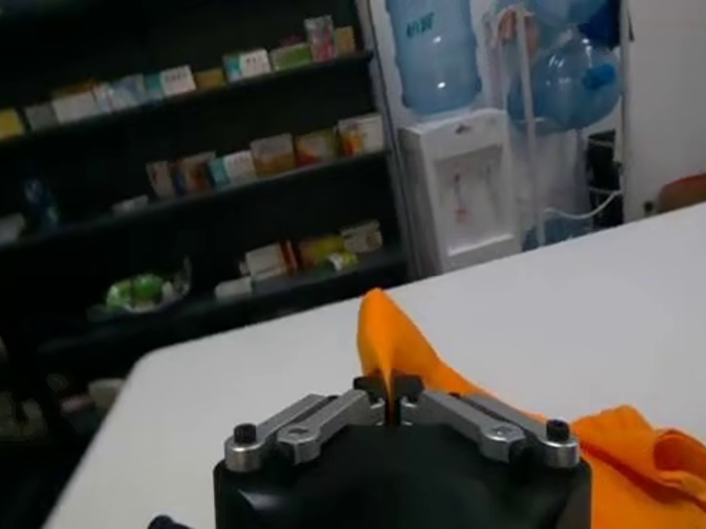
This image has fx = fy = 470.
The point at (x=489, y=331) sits 52 cm from the camera.
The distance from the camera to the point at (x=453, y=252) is 162 cm.
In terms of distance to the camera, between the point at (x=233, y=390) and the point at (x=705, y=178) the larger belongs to the point at (x=705, y=178).
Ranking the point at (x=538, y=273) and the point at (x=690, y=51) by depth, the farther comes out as the point at (x=690, y=51).
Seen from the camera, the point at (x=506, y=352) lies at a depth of 48 cm.
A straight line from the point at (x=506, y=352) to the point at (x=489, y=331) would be 5 cm long.
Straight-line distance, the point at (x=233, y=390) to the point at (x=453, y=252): 120 cm.
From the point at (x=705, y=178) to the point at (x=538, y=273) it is 194 cm.
